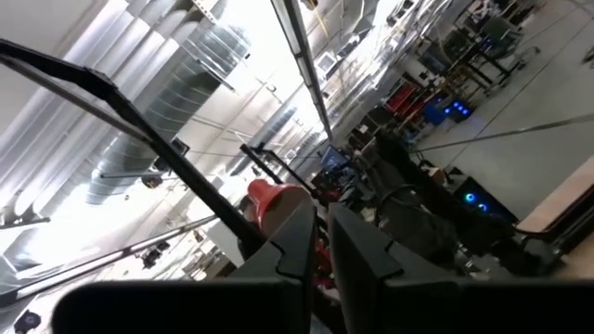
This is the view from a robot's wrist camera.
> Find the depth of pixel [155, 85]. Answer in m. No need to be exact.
Looks like 2.4 metres.
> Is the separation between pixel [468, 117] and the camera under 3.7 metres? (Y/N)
N.
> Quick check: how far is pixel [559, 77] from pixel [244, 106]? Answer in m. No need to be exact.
That's roughly 3.9 metres.
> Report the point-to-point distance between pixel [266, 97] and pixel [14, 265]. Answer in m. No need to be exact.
Somewhere around 3.4 metres.
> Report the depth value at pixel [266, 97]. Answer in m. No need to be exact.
Maybe 4.5 metres.
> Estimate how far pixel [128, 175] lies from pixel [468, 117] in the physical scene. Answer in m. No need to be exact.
4.9 metres or so.
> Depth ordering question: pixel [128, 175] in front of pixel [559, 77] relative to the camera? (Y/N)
Y.
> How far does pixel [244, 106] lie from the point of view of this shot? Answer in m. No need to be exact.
It's 4.3 metres away.
